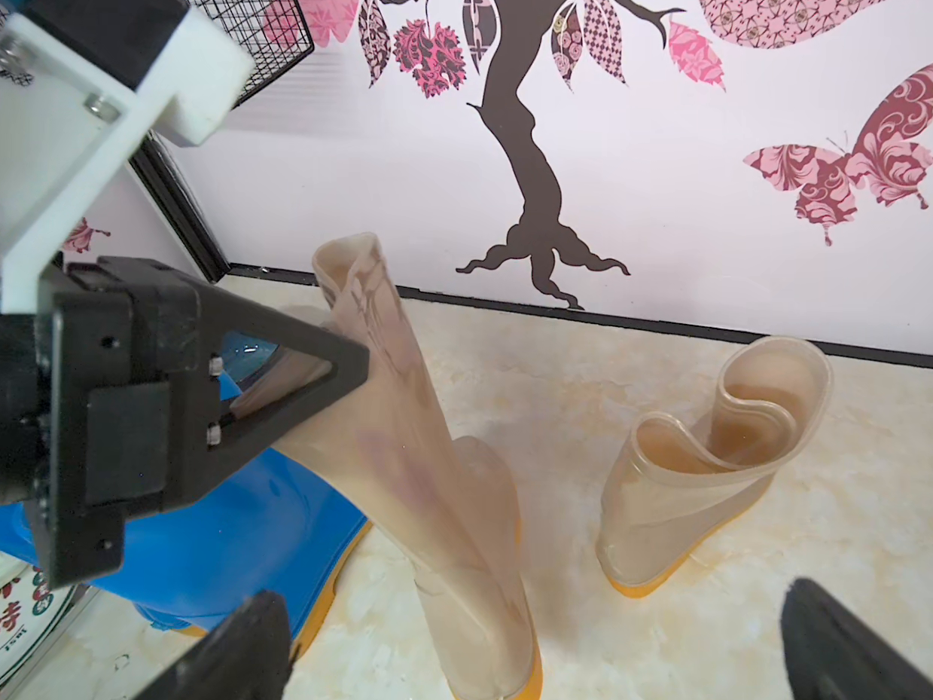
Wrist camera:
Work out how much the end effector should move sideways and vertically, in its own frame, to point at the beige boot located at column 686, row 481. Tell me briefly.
Go 7.3 cm right and 8.6 cm down.

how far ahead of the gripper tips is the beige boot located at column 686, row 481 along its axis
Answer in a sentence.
The along-axis distance from the fingertips to the beige boot located at column 686, row 481 works out to 12.9 cm.

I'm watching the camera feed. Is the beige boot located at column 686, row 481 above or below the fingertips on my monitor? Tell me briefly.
In the picture, the beige boot located at column 686, row 481 is above the fingertips.

